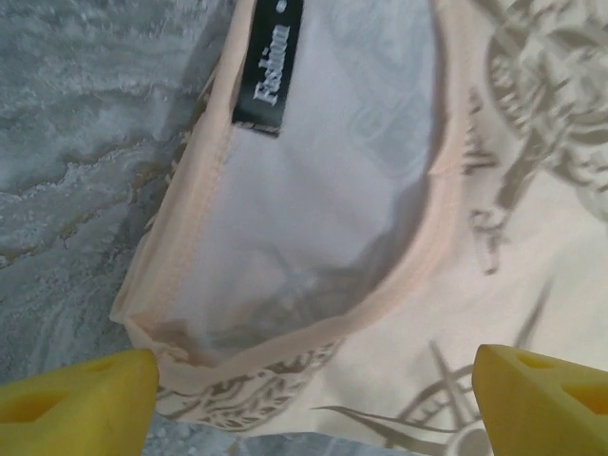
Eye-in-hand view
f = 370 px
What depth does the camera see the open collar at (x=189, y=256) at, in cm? 12.3 centimetres
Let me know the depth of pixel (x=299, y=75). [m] 0.122 metres
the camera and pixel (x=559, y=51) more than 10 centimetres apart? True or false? true
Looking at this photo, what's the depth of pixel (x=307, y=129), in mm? 123 millimetres
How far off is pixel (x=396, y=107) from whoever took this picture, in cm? 12.9 centimetres
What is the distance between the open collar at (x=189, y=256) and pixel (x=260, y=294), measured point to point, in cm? 2.7 centimetres
